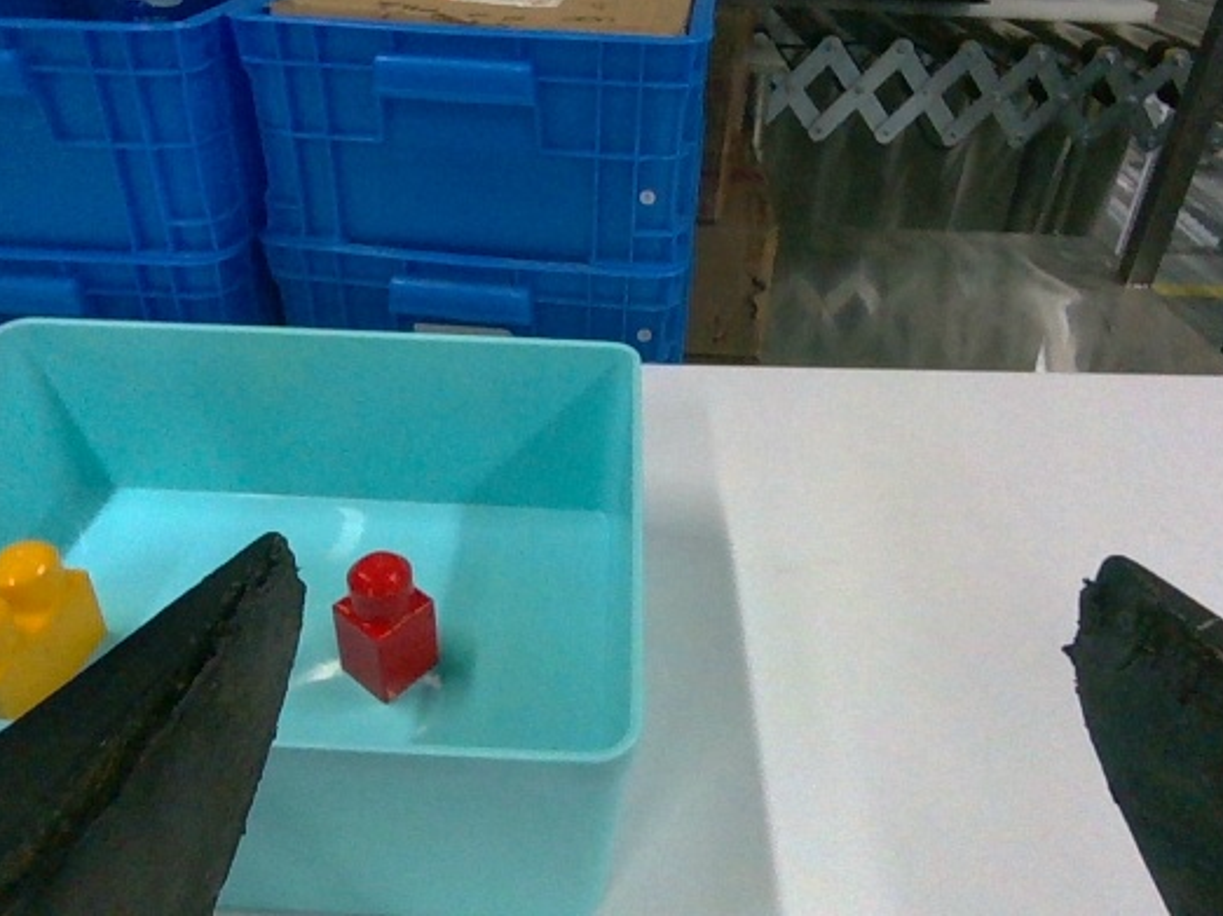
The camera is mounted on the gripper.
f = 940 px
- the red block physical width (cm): 4.0
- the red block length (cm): 6.0
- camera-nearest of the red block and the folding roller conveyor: red block
